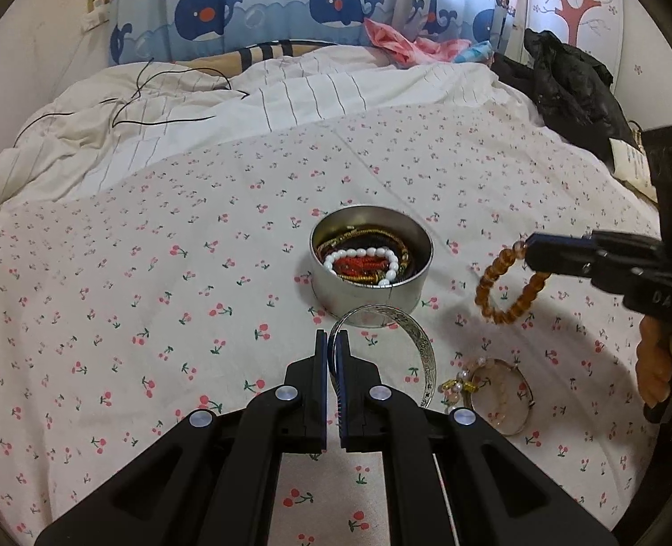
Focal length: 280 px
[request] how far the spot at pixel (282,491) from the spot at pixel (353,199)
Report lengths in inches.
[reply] 11.5 inches
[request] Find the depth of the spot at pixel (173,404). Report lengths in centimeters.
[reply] 15.6 centimeters
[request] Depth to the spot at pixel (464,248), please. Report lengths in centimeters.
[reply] 25.7 centimeters
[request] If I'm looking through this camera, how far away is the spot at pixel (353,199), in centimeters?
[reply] 31.0 centimeters
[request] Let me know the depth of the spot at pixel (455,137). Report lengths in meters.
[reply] 0.411 meters
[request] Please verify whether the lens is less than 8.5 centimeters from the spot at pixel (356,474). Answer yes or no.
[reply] no
